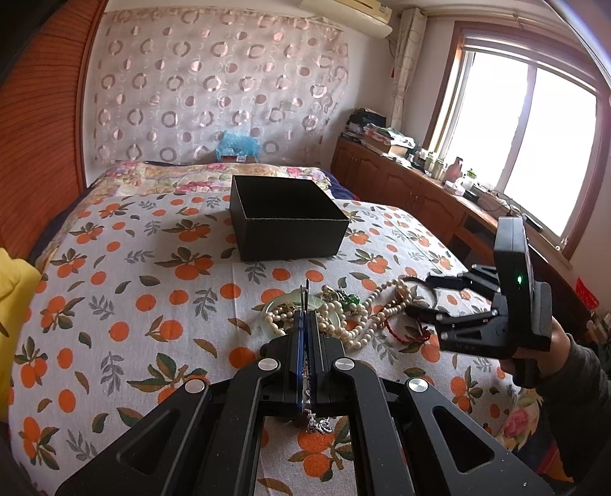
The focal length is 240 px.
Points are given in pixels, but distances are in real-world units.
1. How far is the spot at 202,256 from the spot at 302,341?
197 mm.
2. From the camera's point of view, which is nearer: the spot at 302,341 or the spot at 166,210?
The spot at 302,341.
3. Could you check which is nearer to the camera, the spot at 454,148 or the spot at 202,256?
The spot at 202,256.
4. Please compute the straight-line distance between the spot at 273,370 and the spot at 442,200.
1515 mm.
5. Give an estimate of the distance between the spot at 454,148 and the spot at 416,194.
808 mm.
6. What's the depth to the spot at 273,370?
74 mm.
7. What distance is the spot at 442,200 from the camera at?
1250 mm.
